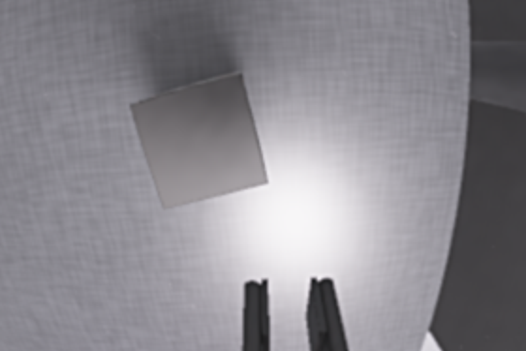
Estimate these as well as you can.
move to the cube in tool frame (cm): left 4.1 / up 2.0 / forward 8.9
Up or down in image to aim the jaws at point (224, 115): up
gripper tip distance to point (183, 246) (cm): 17.3
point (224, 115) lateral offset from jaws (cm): left 2.8
